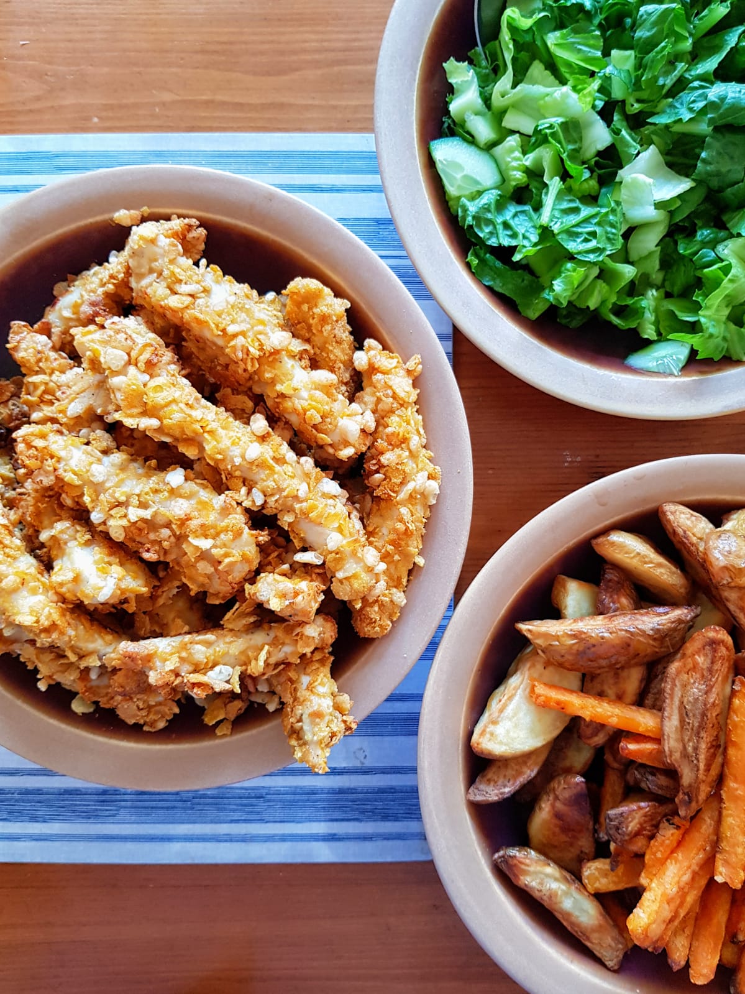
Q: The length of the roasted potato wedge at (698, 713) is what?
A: Roughly 6.9cm
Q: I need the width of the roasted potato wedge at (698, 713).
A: Roughly 2.3cm
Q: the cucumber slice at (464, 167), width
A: Roughly 3.2cm
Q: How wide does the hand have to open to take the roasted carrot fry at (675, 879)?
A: Roughly 1.3cm
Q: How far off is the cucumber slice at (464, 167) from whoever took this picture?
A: Roughly 47.4cm
